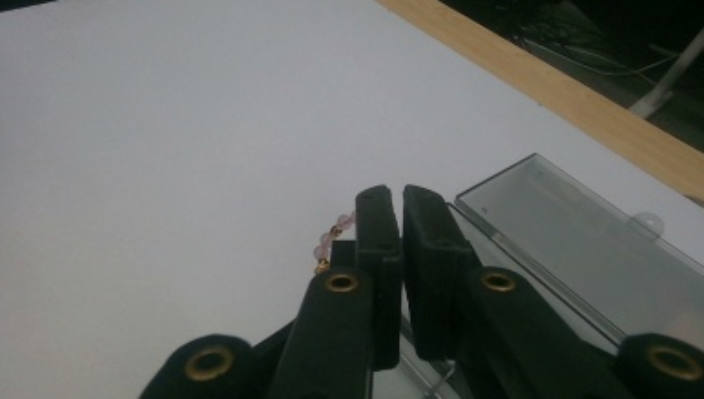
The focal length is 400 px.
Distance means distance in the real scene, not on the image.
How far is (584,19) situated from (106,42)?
2024 millimetres

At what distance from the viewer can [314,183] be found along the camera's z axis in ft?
0.935

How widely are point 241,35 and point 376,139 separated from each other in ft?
0.627

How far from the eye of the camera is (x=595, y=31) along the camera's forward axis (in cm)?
173.7

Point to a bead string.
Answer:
(329, 237)

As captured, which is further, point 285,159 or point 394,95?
point 394,95

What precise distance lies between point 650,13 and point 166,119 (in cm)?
183.3

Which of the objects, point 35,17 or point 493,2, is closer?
point 35,17

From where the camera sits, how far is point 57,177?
0.893 feet

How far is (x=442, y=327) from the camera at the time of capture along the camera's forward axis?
0.070m

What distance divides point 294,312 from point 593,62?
75.60 inches

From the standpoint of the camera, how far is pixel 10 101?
12.34 inches

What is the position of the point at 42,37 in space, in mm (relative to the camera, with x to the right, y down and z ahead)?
(-291, -153, 369)

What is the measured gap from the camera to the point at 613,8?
1.594m

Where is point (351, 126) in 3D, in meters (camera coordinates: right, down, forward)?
(-0.001, -0.060, 0.324)

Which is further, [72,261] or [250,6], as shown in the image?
[250,6]

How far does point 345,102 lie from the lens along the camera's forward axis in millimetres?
341

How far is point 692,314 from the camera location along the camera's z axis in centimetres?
24.0
